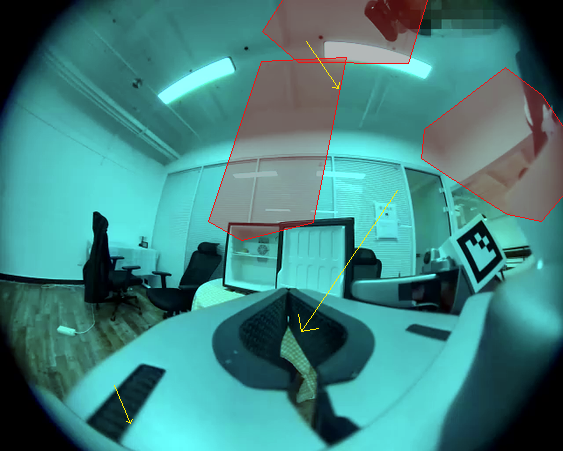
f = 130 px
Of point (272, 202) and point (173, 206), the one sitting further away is point (173, 206).
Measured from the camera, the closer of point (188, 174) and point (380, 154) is point (380, 154).
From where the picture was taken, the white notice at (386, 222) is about 5 ft away.
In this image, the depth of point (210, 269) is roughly 5 ft.
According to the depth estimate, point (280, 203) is 6 ft from the camera.
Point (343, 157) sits 6 ft from the camera.
